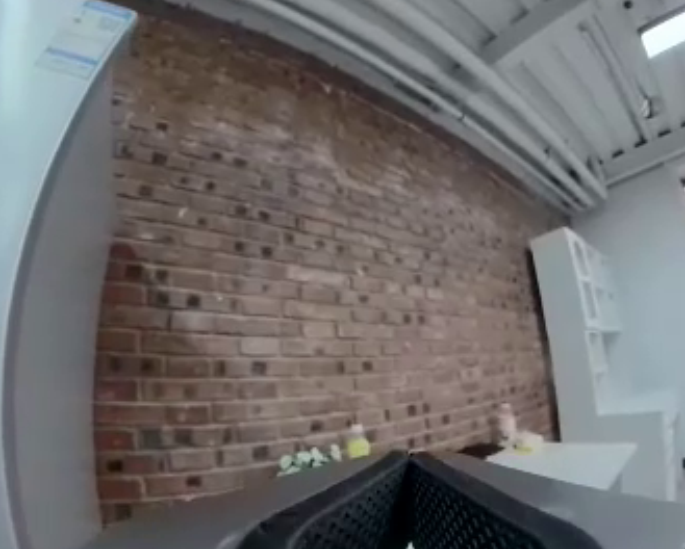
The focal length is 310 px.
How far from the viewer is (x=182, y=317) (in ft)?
2.61

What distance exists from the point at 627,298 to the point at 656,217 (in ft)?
2.52

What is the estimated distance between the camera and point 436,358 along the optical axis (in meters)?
1.19

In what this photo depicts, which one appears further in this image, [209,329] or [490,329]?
[490,329]

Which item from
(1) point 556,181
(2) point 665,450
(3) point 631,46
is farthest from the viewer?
(1) point 556,181

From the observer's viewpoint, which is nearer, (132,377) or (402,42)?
(132,377)

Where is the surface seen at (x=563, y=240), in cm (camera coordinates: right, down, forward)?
(129.0, -22.6, 158.2)

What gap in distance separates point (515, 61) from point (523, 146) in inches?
22.01

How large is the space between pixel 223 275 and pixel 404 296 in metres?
0.66

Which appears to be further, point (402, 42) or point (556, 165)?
point (556, 165)

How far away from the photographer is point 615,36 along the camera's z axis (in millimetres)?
1205

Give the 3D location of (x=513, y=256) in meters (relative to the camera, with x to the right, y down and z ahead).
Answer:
(1.036, -0.122, 1.748)

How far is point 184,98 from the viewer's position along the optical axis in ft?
3.19

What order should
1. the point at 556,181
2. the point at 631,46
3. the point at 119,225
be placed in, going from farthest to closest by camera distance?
the point at 556,181 → the point at 631,46 → the point at 119,225

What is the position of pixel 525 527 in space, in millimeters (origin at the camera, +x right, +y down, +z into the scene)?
(37, 54, 48)

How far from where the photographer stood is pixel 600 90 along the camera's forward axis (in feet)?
5.33

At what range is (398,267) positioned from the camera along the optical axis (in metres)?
1.23

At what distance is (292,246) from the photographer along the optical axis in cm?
102.3

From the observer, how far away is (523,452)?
988 millimetres

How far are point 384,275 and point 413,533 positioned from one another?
110.6 cm

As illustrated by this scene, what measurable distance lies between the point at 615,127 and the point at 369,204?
2.40 m

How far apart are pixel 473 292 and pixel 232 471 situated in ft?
4.09

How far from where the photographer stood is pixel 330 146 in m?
1.24
